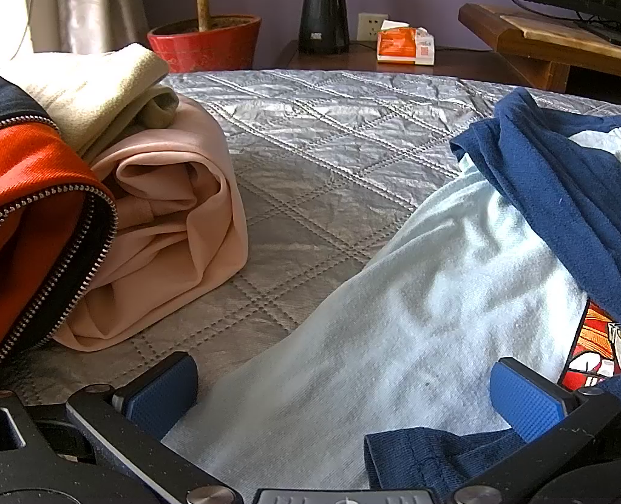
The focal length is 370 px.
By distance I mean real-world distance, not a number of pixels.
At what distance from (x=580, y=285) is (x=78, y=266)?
19.2 cm

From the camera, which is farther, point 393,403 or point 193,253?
point 193,253

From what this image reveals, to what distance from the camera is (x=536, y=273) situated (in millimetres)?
151

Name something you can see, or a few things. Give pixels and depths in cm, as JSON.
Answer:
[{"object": "navy cuff", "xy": [421, 453], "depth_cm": 10.0}]

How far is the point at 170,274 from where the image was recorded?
0.160 metres

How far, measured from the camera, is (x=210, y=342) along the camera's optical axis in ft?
0.473

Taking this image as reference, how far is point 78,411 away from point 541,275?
16.9 cm

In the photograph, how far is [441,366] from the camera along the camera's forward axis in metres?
0.127

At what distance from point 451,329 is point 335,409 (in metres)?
0.052

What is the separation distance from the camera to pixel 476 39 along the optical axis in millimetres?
1273

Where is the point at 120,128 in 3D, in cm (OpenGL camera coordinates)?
(-8.2, 5.2, -15.5)

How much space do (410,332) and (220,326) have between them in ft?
0.230

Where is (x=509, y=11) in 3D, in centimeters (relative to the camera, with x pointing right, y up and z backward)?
(60.1, 75.7, -99.3)

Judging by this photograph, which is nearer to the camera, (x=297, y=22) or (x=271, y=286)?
(x=271, y=286)

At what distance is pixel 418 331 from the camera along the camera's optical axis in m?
0.138

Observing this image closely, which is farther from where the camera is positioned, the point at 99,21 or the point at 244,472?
the point at 99,21

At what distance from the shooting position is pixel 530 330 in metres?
0.135

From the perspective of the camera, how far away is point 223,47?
83.2 cm
